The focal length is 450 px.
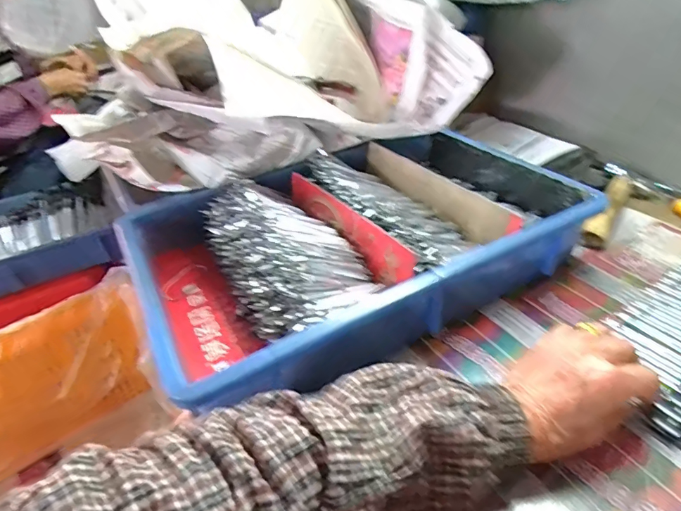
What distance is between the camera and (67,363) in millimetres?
719

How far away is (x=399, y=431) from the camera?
0.27 metres

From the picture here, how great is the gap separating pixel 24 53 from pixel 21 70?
18.8 centimetres

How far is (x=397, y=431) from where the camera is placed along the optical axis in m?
0.27

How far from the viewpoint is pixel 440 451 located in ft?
0.88

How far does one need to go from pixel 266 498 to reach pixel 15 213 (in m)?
0.84

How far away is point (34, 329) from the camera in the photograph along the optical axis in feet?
2.21

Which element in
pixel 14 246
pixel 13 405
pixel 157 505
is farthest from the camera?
pixel 14 246

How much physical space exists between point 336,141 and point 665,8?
0.48 m

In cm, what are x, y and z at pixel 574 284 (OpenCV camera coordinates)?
(23.9, 2.9, 46.1)

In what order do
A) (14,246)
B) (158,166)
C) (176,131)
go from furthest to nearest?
(14,246) → (158,166) → (176,131)

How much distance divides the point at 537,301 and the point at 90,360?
2.245 ft

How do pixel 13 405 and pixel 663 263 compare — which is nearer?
pixel 663 263

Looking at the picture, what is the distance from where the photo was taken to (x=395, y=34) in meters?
0.53

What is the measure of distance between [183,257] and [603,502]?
1.508 feet

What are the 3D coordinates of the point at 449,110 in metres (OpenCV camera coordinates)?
(0.129, -0.173, 0.538)

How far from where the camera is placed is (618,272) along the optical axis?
1.535 feet

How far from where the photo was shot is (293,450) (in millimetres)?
242

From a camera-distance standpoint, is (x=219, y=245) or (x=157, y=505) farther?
(x=219, y=245)

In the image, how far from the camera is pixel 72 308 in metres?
0.69

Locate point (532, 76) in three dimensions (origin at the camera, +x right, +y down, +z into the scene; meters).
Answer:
(0.287, -0.268, 0.678)

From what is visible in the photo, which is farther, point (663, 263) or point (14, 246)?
point (14, 246)

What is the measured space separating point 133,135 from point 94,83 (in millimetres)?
848
